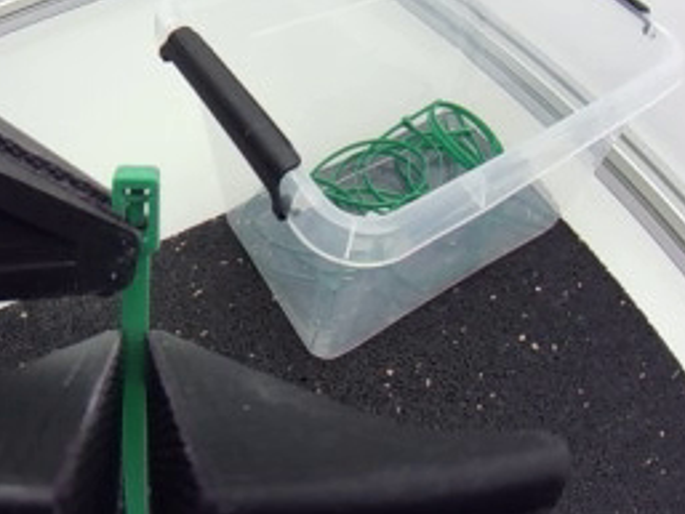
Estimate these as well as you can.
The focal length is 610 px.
Is pixel [57, 99] less than 100 centimetres out from the lens? Answer yes or no.
Yes
What's the straight distance from pixel [545, 65] over to pixel [579, 243]? Round it. Say it as you would aloud.
Fourteen centimetres
Looking at this photo, what's the depth of pixel [403, 440]? Round it. Say it as you would aloud.
Five centimetres
Which object lies further away from the lens, pixel [595, 27] or pixel [579, 243]?
Pixel [579, 243]
Give an estimate of the distance between pixel [17, 169] and pixel [57, 99]. Round it. Say it as you would aloud.
Forty-eight centimetres
If I'm looking through this camera, how far away is pixel [17, 169]? Round it. Say it as you would aloud.
Nine centimetres
